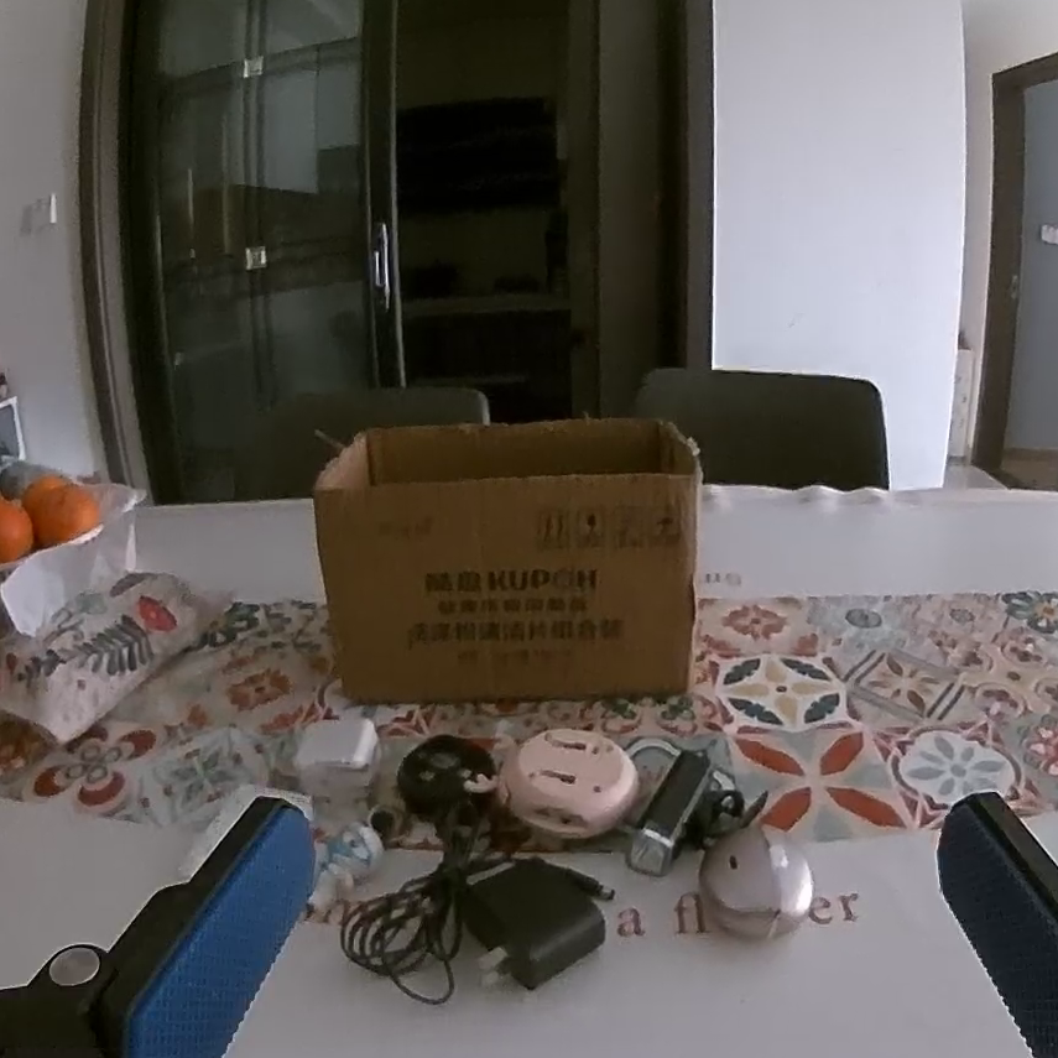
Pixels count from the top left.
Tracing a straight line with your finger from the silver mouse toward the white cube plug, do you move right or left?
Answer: left
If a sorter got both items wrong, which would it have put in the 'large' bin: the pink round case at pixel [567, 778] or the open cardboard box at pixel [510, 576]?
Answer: the pink round case
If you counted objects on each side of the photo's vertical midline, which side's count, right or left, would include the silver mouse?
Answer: right
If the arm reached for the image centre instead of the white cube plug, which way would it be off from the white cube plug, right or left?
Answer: right
